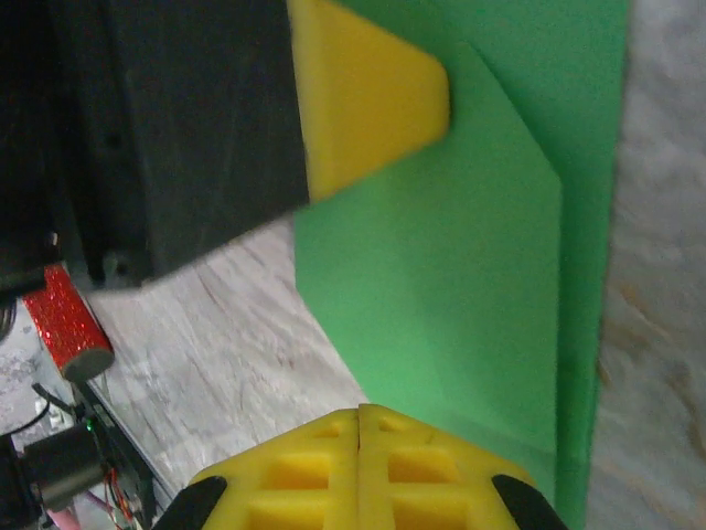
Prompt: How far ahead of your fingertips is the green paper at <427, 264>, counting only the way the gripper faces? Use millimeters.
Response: 34 mm

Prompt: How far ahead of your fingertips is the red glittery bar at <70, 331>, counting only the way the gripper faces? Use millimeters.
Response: 223 mm

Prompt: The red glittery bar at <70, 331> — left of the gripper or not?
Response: yes

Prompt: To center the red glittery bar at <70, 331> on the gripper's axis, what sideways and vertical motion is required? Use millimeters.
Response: left by 232 mm, then down by 125 mm

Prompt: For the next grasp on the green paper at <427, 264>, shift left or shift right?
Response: right

